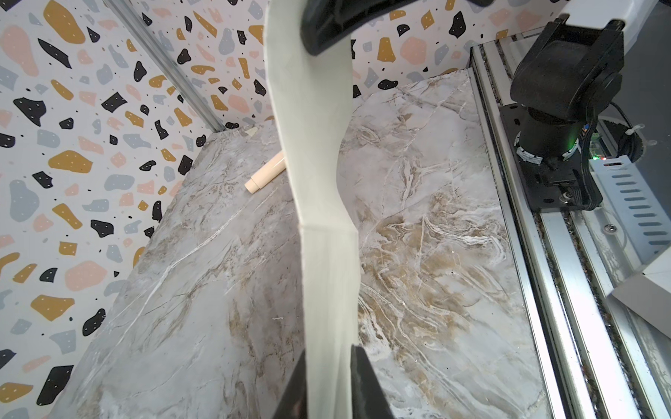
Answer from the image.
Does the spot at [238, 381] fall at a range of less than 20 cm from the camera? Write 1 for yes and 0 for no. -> 0
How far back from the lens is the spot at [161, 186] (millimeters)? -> about 645 mm
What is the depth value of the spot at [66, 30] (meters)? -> about 0.503 m
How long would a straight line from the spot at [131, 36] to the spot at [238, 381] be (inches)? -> about 29.6 in
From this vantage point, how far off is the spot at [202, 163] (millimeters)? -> about 690 mm
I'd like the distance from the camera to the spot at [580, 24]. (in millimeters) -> about 255 mm
